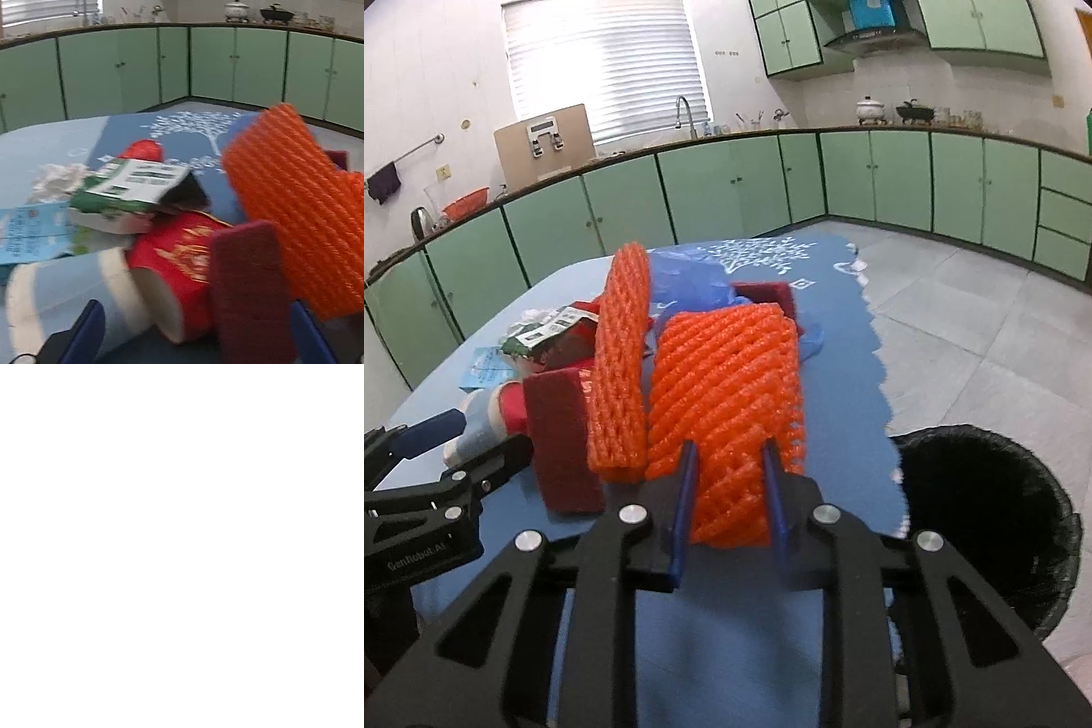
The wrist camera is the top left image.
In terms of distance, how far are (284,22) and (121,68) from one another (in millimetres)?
1409

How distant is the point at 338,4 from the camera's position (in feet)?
6.48

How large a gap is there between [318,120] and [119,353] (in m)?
2.32

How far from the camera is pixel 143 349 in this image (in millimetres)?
149

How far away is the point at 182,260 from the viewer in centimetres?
15.4

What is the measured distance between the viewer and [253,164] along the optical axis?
0.18 metres

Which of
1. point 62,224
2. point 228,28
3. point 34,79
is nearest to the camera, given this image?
point 62,224

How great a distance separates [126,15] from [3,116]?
1.63 metres

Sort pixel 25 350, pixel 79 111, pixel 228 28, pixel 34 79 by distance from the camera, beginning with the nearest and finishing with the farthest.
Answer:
pixel 25 350, pixel 34 79, pixel 79 111, pixel 228 28

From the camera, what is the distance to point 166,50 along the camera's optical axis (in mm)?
2325

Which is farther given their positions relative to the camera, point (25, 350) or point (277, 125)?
point (277, 125)

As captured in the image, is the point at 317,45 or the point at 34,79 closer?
the point at 34,79

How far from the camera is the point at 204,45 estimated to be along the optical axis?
96.08 inches

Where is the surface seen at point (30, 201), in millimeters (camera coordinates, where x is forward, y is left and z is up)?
(204, 116, -12)

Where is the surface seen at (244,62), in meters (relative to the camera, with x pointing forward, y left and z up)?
(2.288, -0.502, 1.013)

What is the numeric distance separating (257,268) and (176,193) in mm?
77

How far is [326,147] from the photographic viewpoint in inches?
68.27

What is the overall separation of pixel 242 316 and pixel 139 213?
82 mm

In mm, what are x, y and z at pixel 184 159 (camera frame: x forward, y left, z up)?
(369, -3, 29)

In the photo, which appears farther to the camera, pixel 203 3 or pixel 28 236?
pixel 203 3

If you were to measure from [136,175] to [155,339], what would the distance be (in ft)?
0.36

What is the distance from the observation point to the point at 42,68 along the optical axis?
1532 millimetres

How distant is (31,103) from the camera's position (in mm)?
1550
